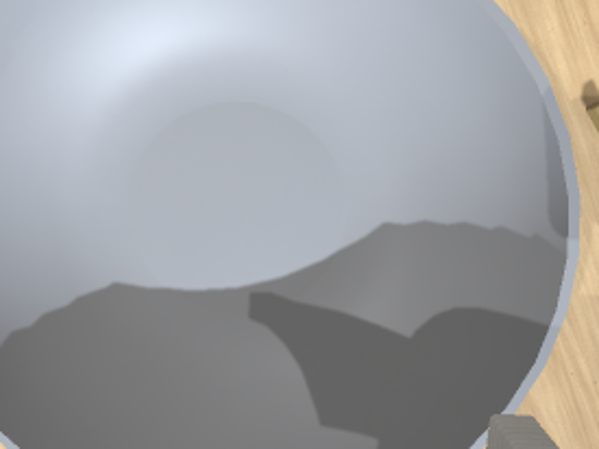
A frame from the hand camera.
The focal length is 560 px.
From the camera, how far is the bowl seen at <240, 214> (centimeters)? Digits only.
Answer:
19.8
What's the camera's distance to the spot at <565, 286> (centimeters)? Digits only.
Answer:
16.5
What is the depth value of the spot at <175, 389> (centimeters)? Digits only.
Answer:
20.4
